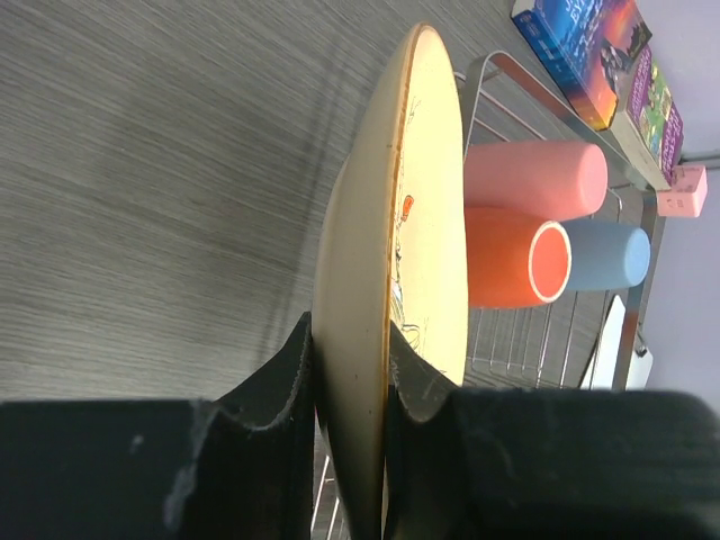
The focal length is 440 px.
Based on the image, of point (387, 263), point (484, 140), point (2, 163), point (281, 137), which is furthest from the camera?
point (484, 140)

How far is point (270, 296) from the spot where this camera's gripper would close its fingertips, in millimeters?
181

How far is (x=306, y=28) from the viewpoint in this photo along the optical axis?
1.049 ft

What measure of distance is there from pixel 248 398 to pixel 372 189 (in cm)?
5.3

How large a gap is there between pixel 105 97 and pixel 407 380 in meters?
0.251

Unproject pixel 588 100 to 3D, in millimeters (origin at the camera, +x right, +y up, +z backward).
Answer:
(275, 207, -528)

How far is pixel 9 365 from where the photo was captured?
230 millimetres

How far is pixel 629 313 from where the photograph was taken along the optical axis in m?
0.456

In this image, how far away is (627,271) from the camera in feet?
1.247

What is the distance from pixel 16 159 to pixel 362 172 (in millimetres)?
217

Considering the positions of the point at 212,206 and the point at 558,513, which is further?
the point at 212,206

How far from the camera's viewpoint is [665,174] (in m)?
0.678

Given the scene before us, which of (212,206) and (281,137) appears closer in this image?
(212,206)

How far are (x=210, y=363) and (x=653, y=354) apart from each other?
2.636 ft

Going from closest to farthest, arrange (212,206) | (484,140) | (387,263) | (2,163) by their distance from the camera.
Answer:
(387,263) < (2,163) < (212,206) < (484,140)

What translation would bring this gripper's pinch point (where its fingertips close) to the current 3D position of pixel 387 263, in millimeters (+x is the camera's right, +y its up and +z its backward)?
(9, 20, 53)

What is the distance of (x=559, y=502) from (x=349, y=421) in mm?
74

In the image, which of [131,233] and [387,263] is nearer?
[387,263]

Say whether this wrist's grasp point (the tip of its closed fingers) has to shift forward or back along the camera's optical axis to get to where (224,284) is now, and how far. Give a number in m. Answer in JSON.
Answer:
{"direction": "forward", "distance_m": 0.149}

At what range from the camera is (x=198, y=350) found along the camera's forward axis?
0.291 m

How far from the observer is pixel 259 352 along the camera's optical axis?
0.317m

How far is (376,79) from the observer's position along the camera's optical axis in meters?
0.362

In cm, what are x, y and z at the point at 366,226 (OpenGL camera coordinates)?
(0.1, 1.0, -10.1)

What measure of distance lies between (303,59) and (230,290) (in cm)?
17.6

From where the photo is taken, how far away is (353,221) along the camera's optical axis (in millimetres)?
105

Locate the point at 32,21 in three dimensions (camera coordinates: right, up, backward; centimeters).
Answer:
(-16.9, 12.9, -22.5)

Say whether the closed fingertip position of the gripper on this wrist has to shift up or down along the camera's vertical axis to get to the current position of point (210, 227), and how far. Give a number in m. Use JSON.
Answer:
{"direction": "up", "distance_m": 0.047}
